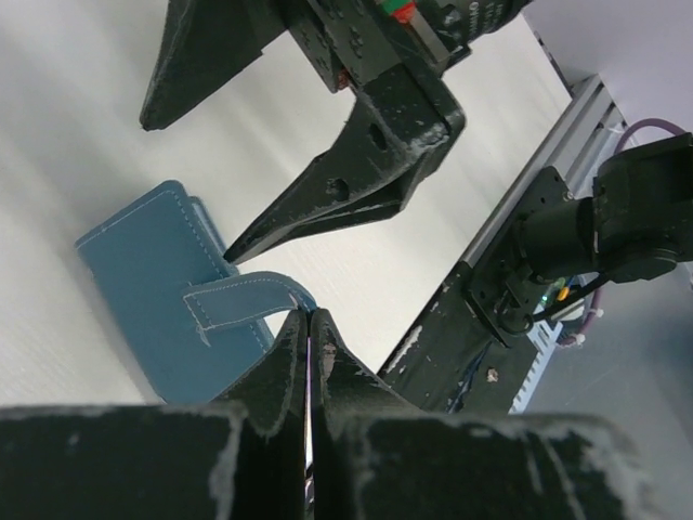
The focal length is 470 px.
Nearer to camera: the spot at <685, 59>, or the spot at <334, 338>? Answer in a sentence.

Between the spot at <334, 338> and the spot at <685, 59>, the nearer to the camera turns out to be the spot at <334, 338>.

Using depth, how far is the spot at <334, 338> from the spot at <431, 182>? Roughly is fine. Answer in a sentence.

The spot at <334, 338> and the spot at <431, 182> sit about 12 in from each other.

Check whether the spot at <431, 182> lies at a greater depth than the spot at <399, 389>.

yes

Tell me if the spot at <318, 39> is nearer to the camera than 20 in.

yes

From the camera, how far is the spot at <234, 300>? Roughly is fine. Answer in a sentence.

As far as I can tell, the spot at <234, 300> is 7 in from the camera.

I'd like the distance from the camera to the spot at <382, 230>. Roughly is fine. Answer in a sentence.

The image puts the spot at <382, 230> at a depth of 14 in.

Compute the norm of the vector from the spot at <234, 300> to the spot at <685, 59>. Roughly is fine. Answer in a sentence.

As the crow flies, the spot at <234, 300> to the spot at <685, 59> is 24 in.

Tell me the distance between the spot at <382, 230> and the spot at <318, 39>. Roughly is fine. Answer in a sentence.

Measured in 3D, the distance from the spot at <382, 230> to the spot at <318, 39> is 7 in.

